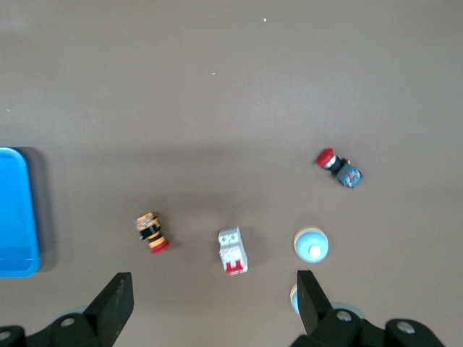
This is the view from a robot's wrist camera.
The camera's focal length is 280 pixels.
Distance the end effector must still advance to come level with the white circuit breaker? No need to be exact. Answer in a sentence.
Answer: It's 12 inches.
Before grasping the white circuit breaker, should you move the gripper right? Answer yes or no.
Answer: Yes
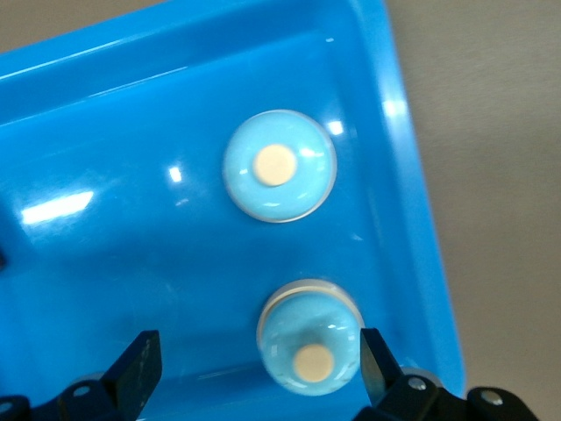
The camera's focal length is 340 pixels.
Before grasping the blue tray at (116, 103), should you move the gripper right? Answer yes or no.
Answer: No
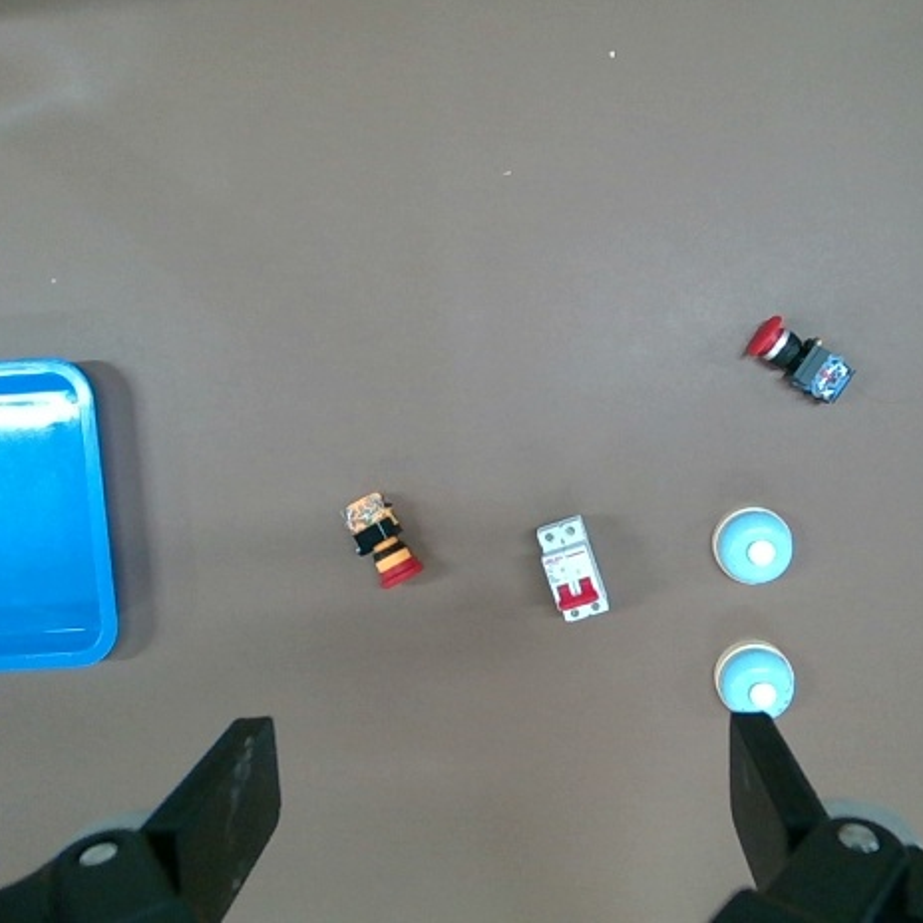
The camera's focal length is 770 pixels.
Before grasping the white circuit breaker at (569, 559), should you move the gripper right? Answer yes or no.
Answer: Yes
